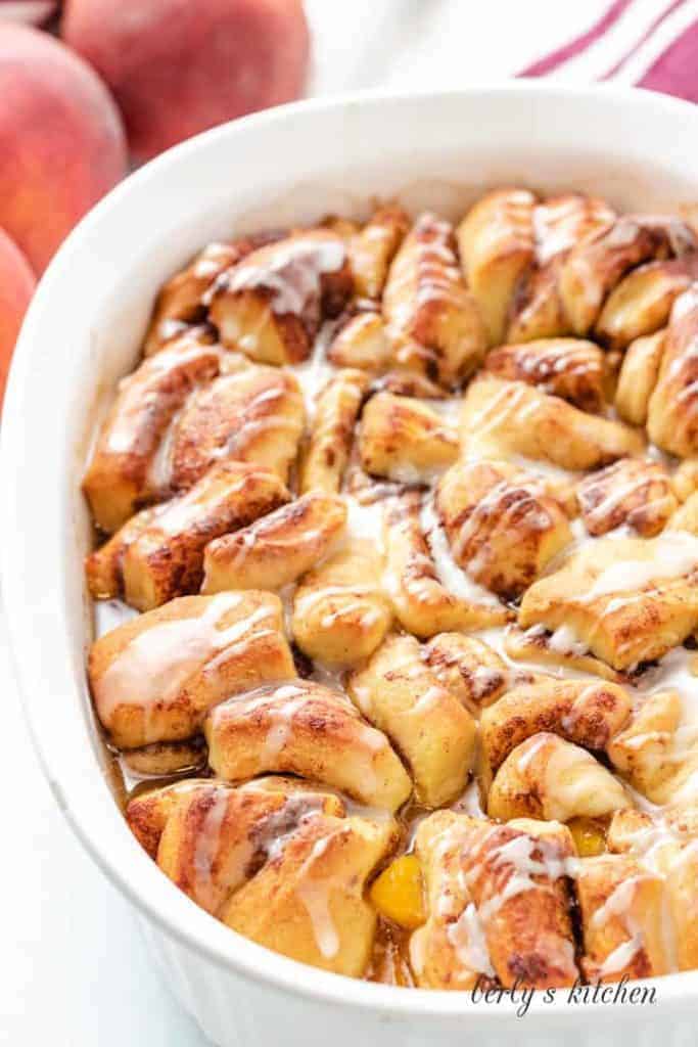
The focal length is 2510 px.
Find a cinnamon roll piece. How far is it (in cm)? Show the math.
Pixel: (305, 742)
Edge pixels: (211, 715), (409, 780)
Size in the image = √((409 - 211)² + (780 - 715)²) = 208 px
Real size ≈ 4.2 cm
Depth = focal length × real size / size in the image = 2510 × 4.2 / 208 = 50.7 cm
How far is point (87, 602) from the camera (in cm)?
55.6
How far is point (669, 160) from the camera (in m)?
0.623
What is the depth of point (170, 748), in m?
0.519
